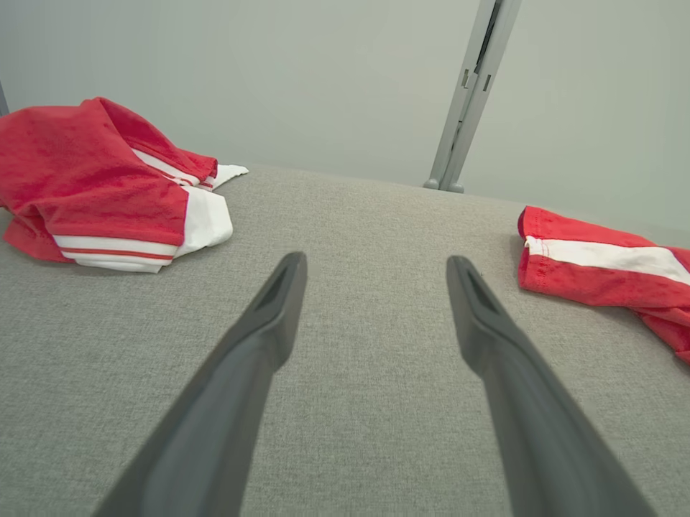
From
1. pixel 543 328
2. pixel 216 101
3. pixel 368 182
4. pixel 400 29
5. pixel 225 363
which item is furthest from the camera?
pixel 216 101

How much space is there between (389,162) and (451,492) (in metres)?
0.758

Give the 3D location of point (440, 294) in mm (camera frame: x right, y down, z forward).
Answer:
(83, 31, 301)

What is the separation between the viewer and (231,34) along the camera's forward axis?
2.258 ft

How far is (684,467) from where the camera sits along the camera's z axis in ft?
0.705

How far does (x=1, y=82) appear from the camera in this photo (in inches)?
28.59

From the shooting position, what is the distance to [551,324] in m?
0.290

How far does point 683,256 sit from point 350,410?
0.337 m

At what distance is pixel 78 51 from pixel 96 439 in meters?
0.829

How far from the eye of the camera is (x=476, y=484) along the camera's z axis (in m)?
0.195

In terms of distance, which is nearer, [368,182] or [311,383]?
[311,383]

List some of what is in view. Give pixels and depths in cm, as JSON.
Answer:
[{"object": "shorts", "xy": [660, 301], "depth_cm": 27.9}]

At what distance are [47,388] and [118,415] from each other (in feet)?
0.152

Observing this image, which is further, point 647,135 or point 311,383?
point 647,135

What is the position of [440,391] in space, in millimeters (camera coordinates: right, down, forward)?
(64, 88, 231)

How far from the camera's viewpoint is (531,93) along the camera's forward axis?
0.755 metres

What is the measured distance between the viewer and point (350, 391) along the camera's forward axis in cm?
22.4

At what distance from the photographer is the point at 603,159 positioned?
835 millimetres
